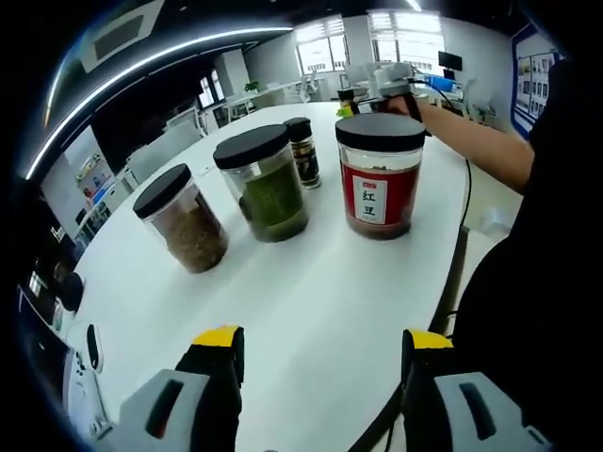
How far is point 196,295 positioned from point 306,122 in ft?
0.857

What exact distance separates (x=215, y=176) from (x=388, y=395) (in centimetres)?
51.9

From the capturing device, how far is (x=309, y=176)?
28.5cm

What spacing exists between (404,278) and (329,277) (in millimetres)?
76

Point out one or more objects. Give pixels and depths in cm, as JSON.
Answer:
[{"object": "small dark spice bottle", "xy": [302, 152], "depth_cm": 25.4}, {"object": "table", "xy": [310, 302], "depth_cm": 18.2}]

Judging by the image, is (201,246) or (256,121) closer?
(201,246)

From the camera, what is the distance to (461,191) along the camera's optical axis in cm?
24.7

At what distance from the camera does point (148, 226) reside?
0.524 feet

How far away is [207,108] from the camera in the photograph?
13.384 ft

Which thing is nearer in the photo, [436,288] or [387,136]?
[387,136]

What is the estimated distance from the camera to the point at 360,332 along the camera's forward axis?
0.510ft

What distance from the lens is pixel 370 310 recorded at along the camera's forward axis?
167mm

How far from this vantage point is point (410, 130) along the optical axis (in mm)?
130

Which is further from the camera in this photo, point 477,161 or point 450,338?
point 477,161

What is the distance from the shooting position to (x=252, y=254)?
0.233 metres

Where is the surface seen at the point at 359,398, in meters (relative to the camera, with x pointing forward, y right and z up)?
(0.118, 0.033, -0.124)

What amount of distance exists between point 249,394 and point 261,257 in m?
0.152

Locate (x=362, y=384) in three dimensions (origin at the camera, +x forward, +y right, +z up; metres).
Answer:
(0.126, 0.035, -0.114)
